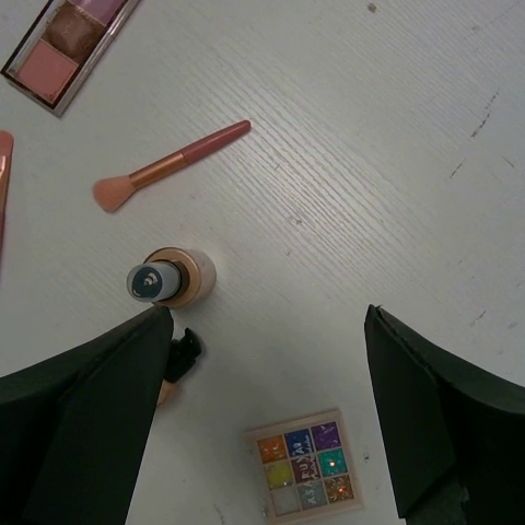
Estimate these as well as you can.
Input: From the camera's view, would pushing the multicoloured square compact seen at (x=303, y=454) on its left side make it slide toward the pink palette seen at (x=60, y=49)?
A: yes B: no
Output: B
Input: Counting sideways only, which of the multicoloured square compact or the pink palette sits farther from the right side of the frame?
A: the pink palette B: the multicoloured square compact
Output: A
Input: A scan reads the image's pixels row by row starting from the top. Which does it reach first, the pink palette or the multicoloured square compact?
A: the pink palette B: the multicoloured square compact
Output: A
